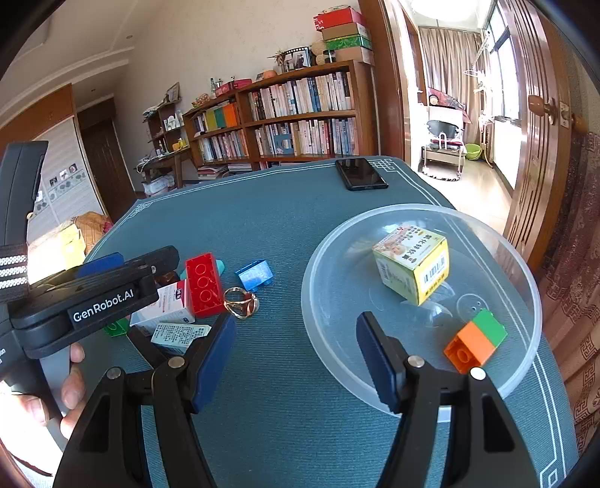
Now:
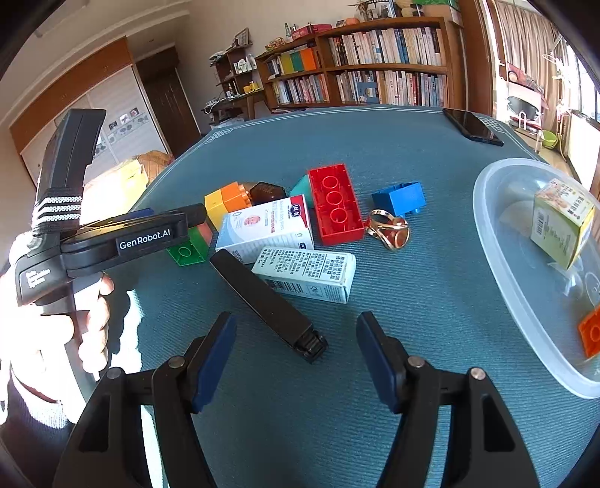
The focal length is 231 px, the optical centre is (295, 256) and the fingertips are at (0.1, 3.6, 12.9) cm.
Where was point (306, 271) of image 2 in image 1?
[181, 340]
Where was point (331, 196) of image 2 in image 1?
[201, 281]
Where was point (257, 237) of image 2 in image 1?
[154, 316]
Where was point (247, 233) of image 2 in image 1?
[148, 313]
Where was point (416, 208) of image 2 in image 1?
[266, 281]
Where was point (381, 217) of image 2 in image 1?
[237, 293]
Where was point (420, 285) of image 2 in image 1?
[266, 342]
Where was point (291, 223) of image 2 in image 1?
[174, 305]
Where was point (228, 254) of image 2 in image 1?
[136, 329]
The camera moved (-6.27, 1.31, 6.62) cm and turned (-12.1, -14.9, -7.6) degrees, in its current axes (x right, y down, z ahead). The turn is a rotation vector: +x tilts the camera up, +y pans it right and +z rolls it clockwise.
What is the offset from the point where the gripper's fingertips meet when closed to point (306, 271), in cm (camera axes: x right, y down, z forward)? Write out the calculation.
In image 1: (181, 340)
Lens distortion: too large to triangulate
Depth by eye ≈ 13.8 cm
Right of the camera = (x - centre x) * depth / focal length = (306 - 295) * 13.8 / 231 = 0.7 cm
Down from the camera = (y - centre y) * depth / focal length = (271 - 256) * 13.8 / 231 = 0.9 cm
Offset = (right, down, depth) - fingertips = (0.7, 0.9, 13.8) - (0.1, 3.6, 12.9) = (0.6, -2.7, 0.9) cm
Would the fingertips close on that exact spot? no
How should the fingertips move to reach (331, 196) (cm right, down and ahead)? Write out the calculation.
In image 1: (201, 281)
Lens distortion: too large to triangulate
Depth by eye ≈ 17.2 cm
Right of the camera ≈ 2.8 cm
Down from the camera ≈ -4.6 cm
Offset = (right, down, depth) - fingertips = (2.8, -4.6, 17.2) - (0.1, 3.6, 12.9) = (2.7, -8.2, 4.3) cm
Would the fingertips close on that exact spot? no
